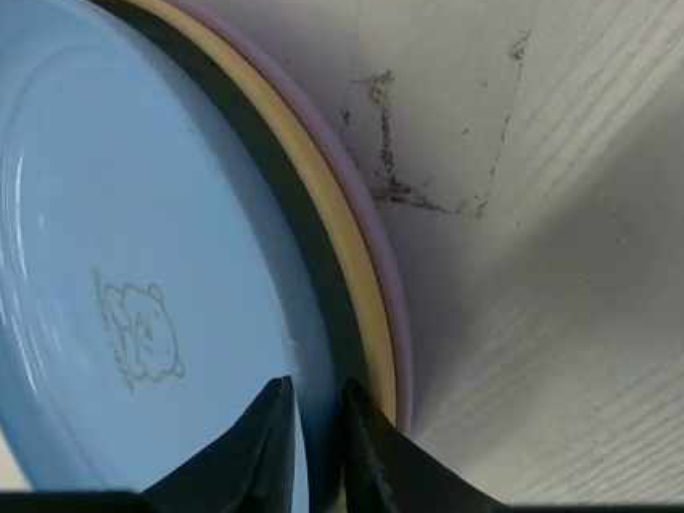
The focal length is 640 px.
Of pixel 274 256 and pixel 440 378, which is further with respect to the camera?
pixel 440 378

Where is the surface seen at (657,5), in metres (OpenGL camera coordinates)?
(0.060, 0.048, -0.125)

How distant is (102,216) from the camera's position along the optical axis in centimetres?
18.5

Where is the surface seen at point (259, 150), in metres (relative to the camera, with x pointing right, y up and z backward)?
(-0.017, 0.022, -0.135)

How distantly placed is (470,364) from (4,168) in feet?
0.52

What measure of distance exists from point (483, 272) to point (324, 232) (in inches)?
1.87

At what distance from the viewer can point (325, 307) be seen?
0.433ft

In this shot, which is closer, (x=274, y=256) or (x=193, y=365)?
(x=274, y=256)

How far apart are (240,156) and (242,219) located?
1.4 cm

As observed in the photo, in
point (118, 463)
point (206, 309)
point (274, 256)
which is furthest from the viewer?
point (118, 463)

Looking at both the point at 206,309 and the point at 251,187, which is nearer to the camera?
the point at 251,187

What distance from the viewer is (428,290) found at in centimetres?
17.0

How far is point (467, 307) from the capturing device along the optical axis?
16.5 centimetres

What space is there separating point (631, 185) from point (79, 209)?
0.494 feet

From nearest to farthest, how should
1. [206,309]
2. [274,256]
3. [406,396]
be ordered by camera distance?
[274,256] < [406,396] < [206,309]

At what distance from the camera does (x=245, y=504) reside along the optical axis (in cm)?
7.5

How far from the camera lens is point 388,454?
0.312ft

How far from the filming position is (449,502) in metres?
0.08

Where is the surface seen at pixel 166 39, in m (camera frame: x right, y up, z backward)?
(-0.040, 0.050, -0.146)

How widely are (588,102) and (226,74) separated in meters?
0.08

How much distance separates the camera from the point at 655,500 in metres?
0.15

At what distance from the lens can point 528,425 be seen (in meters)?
0.16

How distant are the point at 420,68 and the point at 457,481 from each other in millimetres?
102
